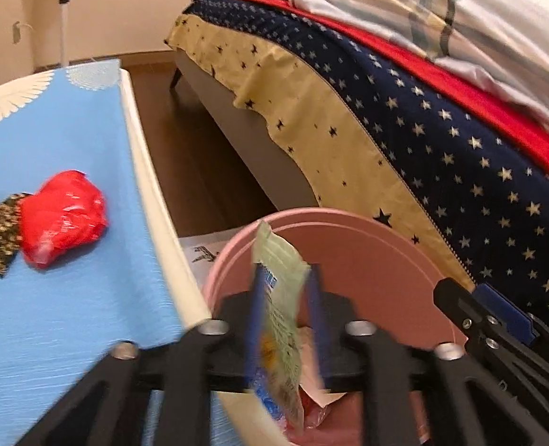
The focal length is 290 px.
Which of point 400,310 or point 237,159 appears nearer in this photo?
point 400,310

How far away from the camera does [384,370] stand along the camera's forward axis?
0.195ft

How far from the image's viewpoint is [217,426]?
0.118m

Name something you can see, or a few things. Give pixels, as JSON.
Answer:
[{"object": "green snack wrapper", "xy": [280, 316]}]

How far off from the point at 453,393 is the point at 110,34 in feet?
5.265

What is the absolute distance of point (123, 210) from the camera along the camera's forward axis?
19.6 centimetres

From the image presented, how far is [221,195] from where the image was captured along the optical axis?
2.348 feet

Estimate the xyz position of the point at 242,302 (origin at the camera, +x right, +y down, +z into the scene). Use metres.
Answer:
(-0.010, 0.026, 0.093)

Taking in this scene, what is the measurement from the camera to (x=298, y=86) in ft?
1.275

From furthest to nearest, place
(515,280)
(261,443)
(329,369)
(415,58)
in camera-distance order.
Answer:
(415,58)
(515,280)
(261,443)
(329,369)

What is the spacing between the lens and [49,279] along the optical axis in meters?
0.150

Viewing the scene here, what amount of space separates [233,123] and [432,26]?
44.9 cm

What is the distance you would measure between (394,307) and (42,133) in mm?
462

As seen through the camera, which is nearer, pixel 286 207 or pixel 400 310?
pixel 400 310

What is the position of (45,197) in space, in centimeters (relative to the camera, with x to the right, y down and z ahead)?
(-16.7, -1.4, 16.3)

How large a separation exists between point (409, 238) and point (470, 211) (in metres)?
0.084

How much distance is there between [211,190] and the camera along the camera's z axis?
0.726 metres

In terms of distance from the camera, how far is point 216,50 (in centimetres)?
61.1
